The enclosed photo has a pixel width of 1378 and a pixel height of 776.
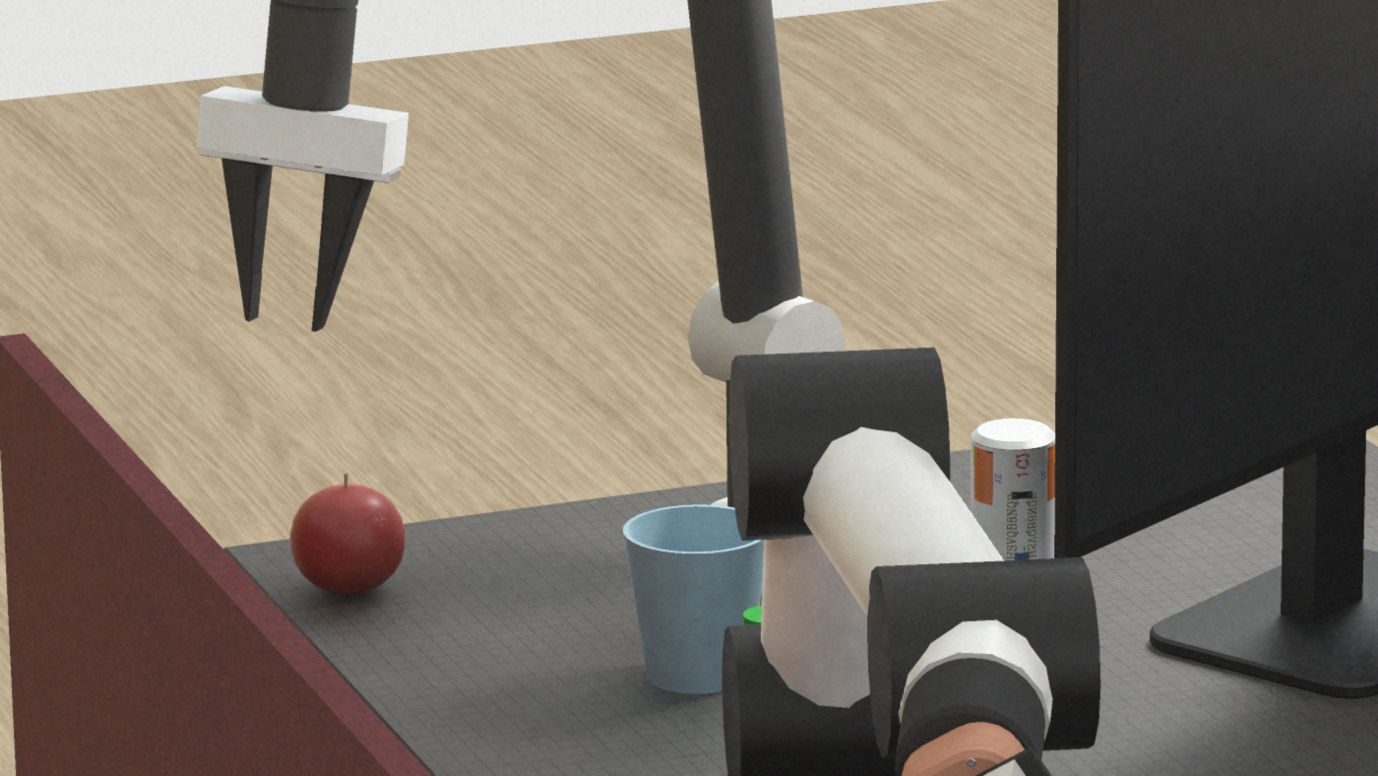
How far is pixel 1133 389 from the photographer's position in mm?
3722

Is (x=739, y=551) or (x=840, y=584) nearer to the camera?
(x=840, y=584)

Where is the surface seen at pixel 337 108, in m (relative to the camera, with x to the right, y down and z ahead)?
(-0.210, -0.167, 3.748)

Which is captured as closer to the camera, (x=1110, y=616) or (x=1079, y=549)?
(x=1079, y=549)

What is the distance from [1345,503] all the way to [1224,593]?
10.5 centimetres

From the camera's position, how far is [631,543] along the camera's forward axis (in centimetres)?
384.7

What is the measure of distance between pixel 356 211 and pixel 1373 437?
338.3 cm

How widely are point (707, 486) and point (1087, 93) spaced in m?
0.693

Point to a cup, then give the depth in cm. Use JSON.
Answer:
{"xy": [690, 591], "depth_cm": 383.5}

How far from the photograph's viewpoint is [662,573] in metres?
3.835

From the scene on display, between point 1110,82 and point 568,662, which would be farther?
point 568,662

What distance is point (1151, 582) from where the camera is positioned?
4.049 metres

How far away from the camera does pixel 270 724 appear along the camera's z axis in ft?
11.559

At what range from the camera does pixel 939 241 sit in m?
7.742

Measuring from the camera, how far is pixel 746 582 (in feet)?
12.620

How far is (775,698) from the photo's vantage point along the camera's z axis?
3518 mm

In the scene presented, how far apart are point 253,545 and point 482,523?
0.155 meters

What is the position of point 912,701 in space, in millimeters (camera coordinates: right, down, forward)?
(116, 162, 3241)
